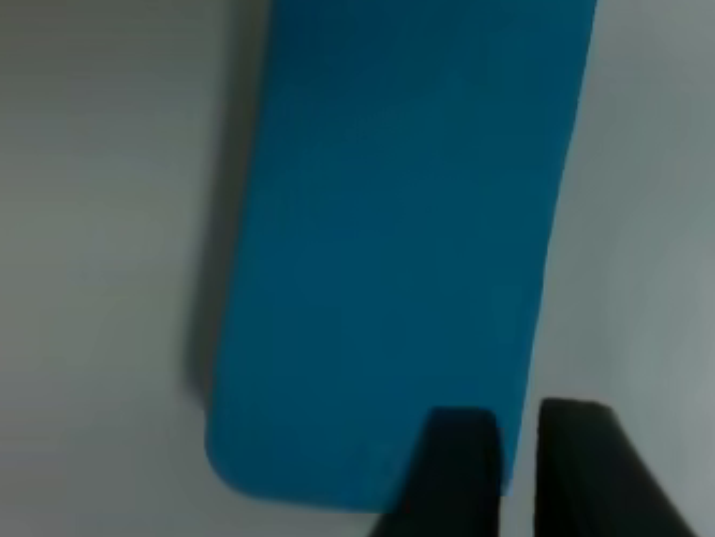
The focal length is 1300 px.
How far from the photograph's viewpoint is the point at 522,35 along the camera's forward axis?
20.1cm

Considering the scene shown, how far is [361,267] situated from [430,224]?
0.013 meters

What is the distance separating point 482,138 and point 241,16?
45 millimetres

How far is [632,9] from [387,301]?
0.063 meters

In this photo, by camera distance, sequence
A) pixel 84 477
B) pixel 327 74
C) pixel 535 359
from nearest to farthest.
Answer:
pixel 84 477
pixel 327 74
pixel 535 359

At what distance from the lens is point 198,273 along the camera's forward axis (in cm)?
22.7

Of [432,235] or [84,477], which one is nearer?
[84,477]

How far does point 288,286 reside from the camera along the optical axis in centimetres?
21.3

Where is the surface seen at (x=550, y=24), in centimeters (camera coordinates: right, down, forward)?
(3.0, -3.8, 20.1)

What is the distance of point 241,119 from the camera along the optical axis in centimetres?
22.1

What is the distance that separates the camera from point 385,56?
7.99 inches

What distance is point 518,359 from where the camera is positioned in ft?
0.701

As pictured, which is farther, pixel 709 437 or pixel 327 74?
pixel 709 437

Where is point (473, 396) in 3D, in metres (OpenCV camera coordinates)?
(0.019, 0.021, 0.215)

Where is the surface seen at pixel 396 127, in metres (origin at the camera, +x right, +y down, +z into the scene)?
(0.006, -0.022, 0.206)

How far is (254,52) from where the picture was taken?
0.718ft

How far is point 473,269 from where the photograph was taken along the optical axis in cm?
21.1

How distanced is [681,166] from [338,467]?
0.077 meters

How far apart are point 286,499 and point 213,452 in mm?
14

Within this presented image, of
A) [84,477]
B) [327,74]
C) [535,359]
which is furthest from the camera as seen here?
[535,359]

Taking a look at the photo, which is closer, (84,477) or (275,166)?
(84,477)

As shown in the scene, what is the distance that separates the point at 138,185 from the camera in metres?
0.222

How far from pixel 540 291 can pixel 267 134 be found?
0.166ft
